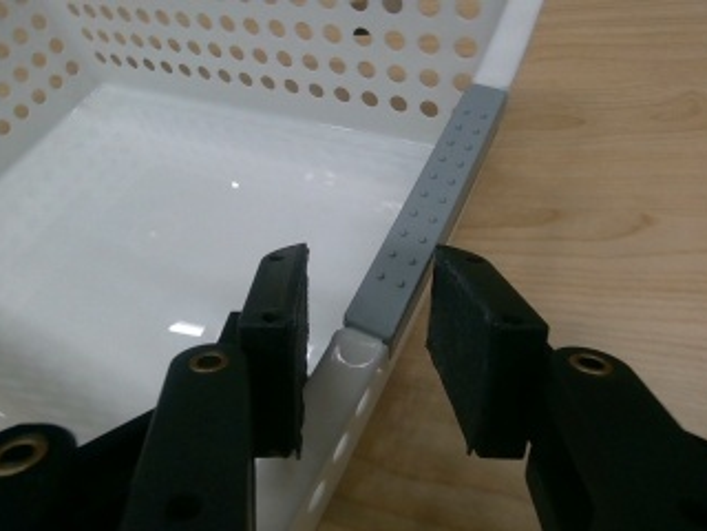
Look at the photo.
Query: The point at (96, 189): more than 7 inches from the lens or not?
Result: yes
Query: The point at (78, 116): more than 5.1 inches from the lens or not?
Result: yes
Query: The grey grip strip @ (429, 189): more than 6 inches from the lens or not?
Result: no
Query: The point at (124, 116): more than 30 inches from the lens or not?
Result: no
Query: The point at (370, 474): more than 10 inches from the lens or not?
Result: no
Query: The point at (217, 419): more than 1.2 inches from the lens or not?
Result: yes
